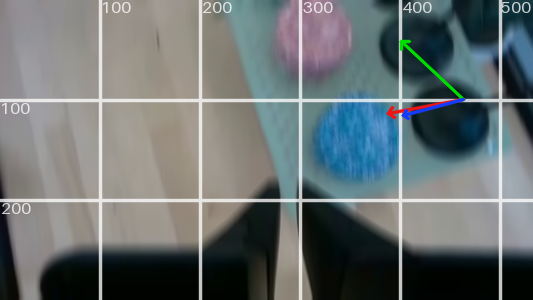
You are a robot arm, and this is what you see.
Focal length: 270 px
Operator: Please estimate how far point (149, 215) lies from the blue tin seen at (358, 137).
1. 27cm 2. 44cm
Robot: 1
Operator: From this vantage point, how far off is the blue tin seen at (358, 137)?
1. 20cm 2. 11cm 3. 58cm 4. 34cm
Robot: 1
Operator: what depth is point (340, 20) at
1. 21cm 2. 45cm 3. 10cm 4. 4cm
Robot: 1
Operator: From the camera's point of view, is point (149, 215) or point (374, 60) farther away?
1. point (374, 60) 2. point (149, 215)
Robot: 2
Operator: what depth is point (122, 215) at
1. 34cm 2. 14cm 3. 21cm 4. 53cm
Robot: 1
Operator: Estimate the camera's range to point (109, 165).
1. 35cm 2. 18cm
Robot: 1
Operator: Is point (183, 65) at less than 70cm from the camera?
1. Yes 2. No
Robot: 1
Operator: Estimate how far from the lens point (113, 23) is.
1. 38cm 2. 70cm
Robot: 1
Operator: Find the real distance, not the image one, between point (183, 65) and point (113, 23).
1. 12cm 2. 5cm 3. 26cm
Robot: 1
